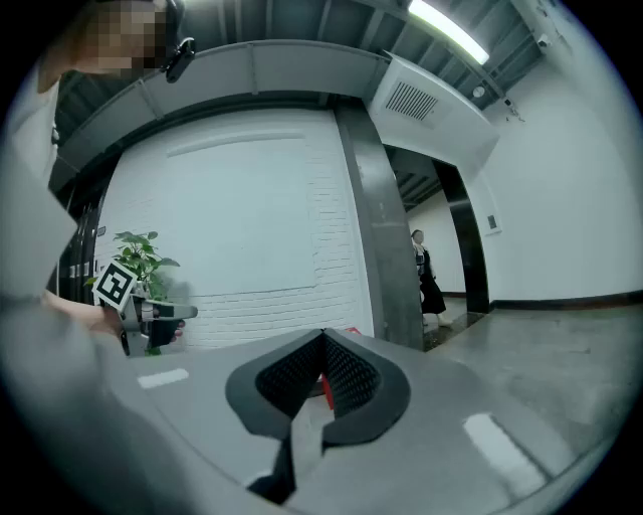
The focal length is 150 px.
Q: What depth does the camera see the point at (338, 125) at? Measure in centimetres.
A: about 153.7 centimetres
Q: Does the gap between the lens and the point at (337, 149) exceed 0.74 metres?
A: yes
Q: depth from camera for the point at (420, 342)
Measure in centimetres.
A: about 107.2 centimetres
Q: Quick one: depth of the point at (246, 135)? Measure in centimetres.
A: about 132.6 centimetres
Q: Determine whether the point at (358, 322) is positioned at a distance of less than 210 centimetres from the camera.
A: yes
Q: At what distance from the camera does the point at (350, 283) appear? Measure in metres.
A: about 1.289 metres
